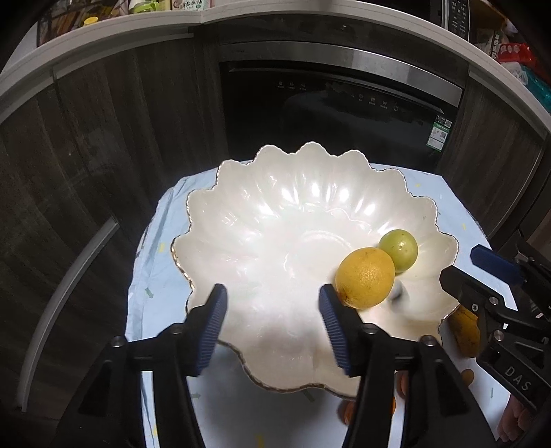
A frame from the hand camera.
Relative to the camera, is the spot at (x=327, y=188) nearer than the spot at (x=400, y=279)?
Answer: nope
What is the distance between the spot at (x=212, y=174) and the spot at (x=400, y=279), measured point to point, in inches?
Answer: ~12 inches
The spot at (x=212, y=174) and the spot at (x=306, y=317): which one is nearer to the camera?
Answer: the spot at (x=306, y=317)
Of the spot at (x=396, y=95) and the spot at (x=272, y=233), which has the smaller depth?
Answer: the spot at (x=272, y=233)
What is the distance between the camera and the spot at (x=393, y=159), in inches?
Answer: ~17 inches
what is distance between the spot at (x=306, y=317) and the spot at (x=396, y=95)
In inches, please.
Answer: ~18 inches
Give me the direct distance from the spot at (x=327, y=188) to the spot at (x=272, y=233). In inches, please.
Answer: ~4 inches
